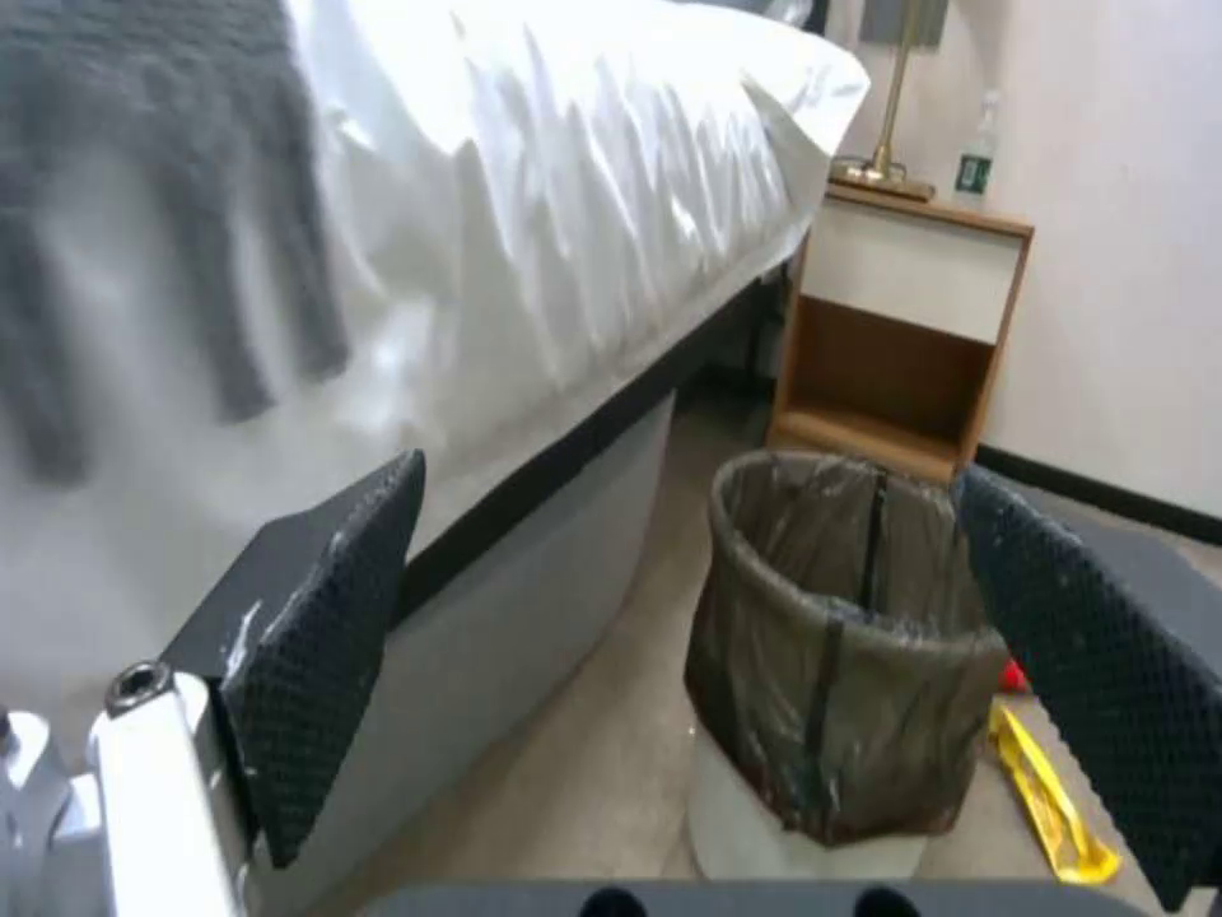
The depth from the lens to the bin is 15.5 inches.
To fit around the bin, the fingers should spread 8.3 inches.
